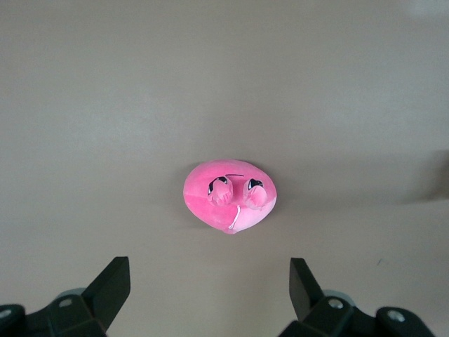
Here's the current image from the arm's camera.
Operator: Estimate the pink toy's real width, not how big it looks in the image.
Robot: Approximately 6.6 inches.
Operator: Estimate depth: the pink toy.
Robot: I'd say 18.4 inches.
